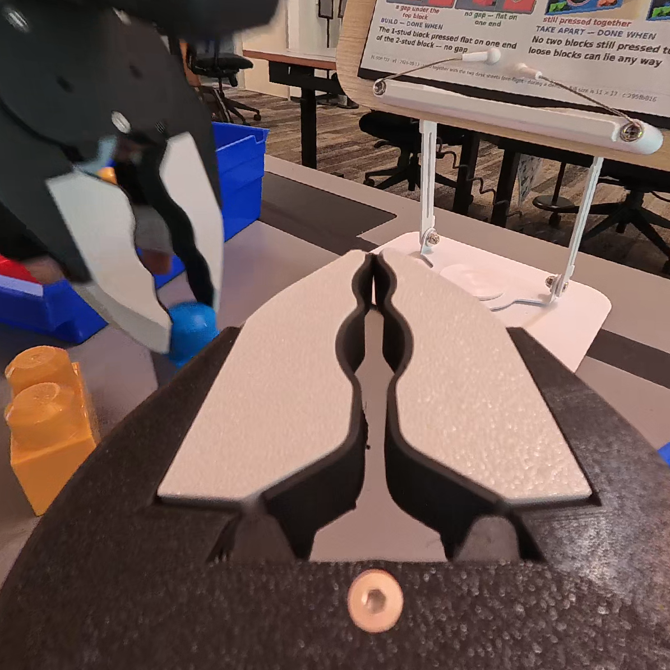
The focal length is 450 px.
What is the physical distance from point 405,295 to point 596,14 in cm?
28.3

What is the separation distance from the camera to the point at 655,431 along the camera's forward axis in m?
0.280

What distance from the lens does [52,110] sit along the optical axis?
160 mm

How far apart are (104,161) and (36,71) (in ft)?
0.144

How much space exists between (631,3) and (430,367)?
0.303 meters

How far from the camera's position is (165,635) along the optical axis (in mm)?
53

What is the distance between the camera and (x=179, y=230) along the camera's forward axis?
225 mm

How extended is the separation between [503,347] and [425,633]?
0.053m

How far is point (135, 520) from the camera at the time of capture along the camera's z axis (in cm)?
6.7

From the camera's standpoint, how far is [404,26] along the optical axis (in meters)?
0.333

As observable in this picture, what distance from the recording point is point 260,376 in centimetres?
8.7

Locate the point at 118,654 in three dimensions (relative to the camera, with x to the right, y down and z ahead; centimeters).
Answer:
(-2.1, 3.1, 5.2)

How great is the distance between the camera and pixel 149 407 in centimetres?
8.2

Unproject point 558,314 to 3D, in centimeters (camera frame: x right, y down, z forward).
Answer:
(19.6, -2.0, 37.7)

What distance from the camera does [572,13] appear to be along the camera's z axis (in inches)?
10.14

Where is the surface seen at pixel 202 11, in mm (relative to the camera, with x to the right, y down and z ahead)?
(-34, -85, 113)
